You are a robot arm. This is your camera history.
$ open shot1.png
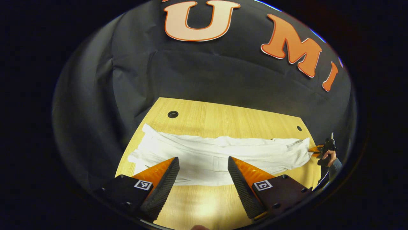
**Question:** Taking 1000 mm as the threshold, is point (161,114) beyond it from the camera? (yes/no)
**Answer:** no

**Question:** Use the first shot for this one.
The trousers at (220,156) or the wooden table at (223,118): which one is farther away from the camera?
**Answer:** the wooden table

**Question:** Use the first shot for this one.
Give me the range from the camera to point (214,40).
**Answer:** roughly 283 mm

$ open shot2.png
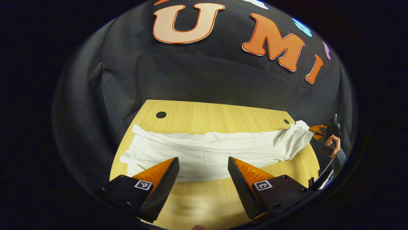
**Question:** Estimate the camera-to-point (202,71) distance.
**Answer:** roughly 434 mm

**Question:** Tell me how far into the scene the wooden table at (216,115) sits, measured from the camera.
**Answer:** roughly 548 mm

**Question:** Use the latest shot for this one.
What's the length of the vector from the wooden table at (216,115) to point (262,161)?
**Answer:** roughly 349 mm

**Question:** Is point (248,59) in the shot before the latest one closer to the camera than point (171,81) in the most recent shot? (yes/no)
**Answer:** yes

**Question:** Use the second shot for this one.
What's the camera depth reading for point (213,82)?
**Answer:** roughly 490 mm

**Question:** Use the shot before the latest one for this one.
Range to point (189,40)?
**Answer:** roughly 290 mm

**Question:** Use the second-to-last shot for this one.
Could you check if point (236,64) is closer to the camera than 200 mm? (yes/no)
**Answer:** no

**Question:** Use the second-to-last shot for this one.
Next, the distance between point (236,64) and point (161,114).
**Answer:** roughly 459 mm

